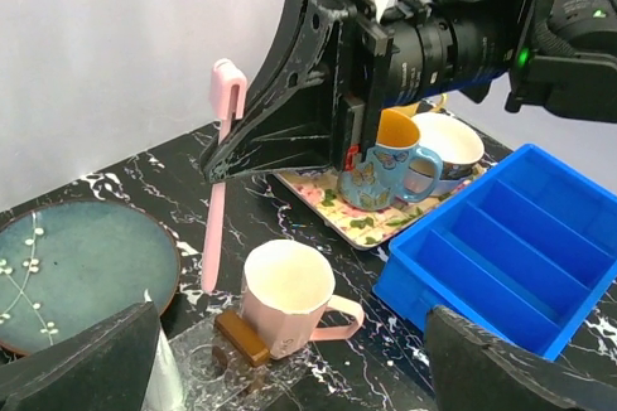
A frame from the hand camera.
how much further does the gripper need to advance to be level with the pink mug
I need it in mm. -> 191
